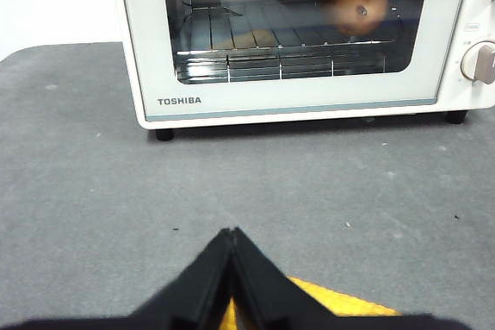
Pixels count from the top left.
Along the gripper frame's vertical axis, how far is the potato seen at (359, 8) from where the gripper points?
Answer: Up by 7.6 centimetres.
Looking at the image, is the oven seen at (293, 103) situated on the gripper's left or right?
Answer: Right.
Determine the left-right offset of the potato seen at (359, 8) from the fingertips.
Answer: Right by 11.1 centimetres.
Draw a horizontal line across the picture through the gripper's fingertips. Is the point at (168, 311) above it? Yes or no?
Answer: No.
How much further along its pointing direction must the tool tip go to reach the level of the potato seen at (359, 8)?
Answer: 26.1 centimetres.
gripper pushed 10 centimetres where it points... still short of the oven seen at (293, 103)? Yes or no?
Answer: Yes.
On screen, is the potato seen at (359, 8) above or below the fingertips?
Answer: Above.
